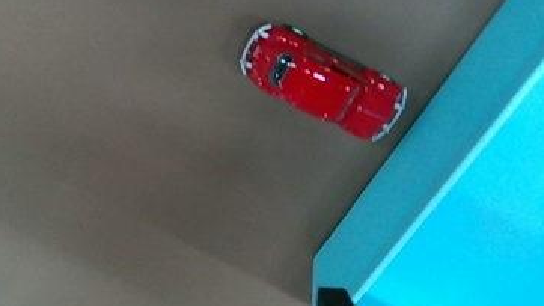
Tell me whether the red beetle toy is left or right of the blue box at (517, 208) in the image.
left

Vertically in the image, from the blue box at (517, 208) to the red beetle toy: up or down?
up

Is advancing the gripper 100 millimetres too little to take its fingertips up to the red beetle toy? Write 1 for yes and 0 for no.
1

